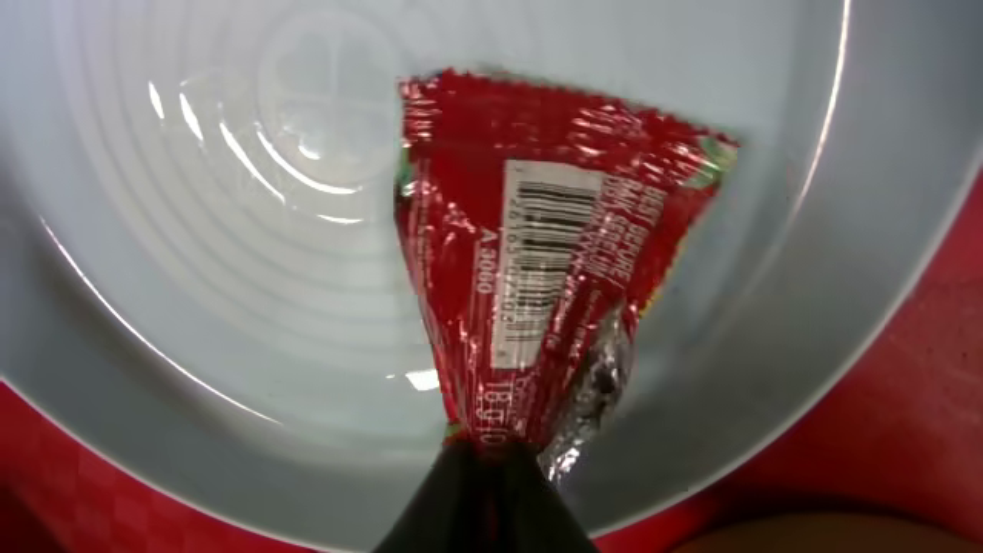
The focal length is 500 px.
Prompt: the red sauce packet at pixel (536, 263) less than 1.7 cm from the end effector fingertips
Options: Yes | No
Response: No

Prompt: to point at the pale plate at pixel (201, 307) how must the gripper move in left right and up down
Options: 6.5 cm left and 1.8 cm up | 6.5 cm right and 1.8 cm up
Response: 6.5 cm left and 1.8 cm up

Prompt: Would the pale plate at pixel (201, 307) remain out ahead of the end effector after it moves 5 cm forward?
Options: No | Yes
Response: No

